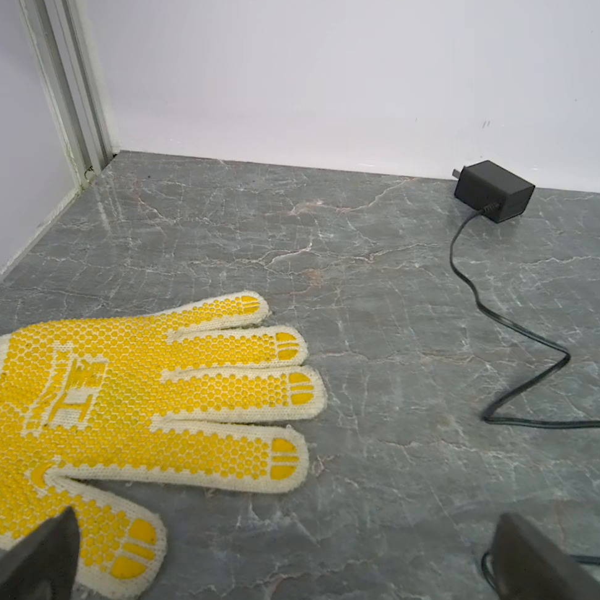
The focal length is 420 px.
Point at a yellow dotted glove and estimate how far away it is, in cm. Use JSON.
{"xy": [98, 414], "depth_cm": 21.7}
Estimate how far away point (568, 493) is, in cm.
19.6
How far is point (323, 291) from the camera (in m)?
0.290
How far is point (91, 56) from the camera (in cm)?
40.3
